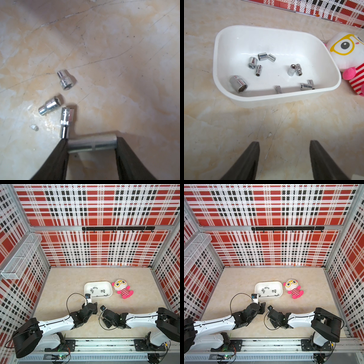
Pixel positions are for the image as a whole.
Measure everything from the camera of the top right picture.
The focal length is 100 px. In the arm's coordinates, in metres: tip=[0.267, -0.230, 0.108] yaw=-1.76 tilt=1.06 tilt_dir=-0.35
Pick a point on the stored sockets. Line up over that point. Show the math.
Stored sockets: pixel (238, 84)
Where the gripper would land: (268, 151)
Gap right in the image ≈ -0.071 m
Gap up in the image ≈ 0.105 m
Image right, in the arm's axes = (cos(yaw), sin(yaw)) = (cos(-1.76), sin(-1.76)) = (-0.188, -0.982)
Image up, in the arm's axes = (-sin(yaw), cos(yaw)) = (0.982, -0.188)
Move = gap right × image right + gap up × image up = -0.071 × (-0.188, -0.982) + 0.105 × (0.982, -0.188) = (0.116, 0.050) m
Target = tip + move = (0.267, -0.230) + (0.116, 0.050) = (0.383, -0.180) m
Distance to move = √(0.116² + 0.050²) = 0.126 m
Lined up before the move (within 0.02 m)? 0.126 ≥ 0.02, so no
